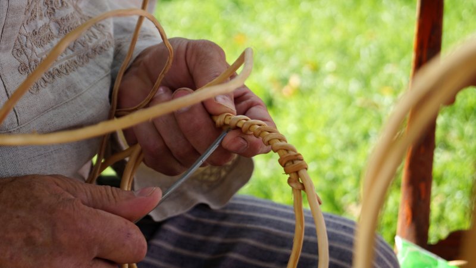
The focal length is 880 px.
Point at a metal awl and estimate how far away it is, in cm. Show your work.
Location: (191, 168)
Edges: (135, 222), (228, 129)
Size in the image = √((228 - 135)² + (222 - 129)²) = 132 px
Real size ≈ 9.5 cm
Distance from the camera = focal length × real size / size in the image = 880 × 9.5 / 132 = 63.3 cm
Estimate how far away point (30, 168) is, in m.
0.65
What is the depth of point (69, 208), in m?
0.58
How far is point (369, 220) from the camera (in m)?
0.42
